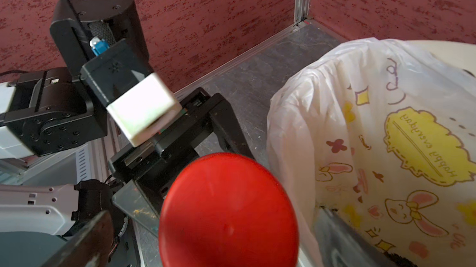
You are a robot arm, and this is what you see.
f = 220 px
finger-to-white printed bag at (375, 147) gap (centimetres): 27.4
